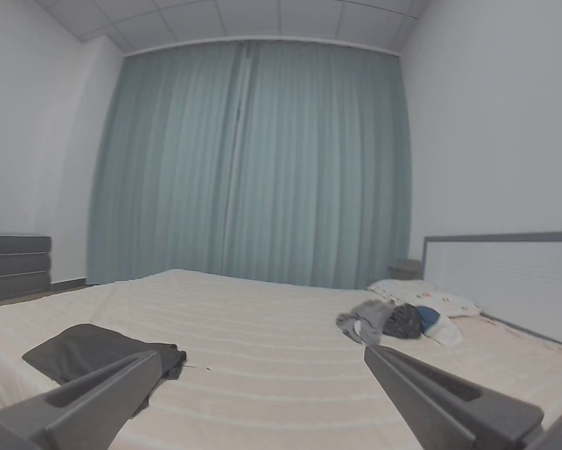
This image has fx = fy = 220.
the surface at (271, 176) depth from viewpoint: 194 centimeters
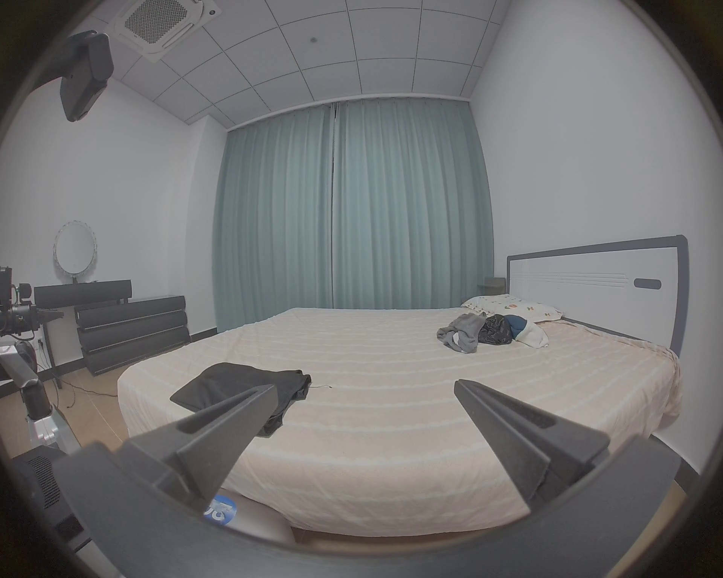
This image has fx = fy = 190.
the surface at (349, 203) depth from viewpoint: 187 centimeters
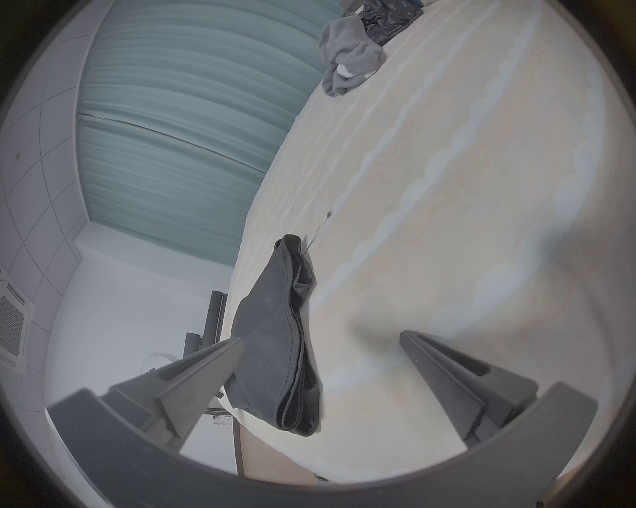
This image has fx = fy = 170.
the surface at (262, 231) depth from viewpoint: 50 centimeters
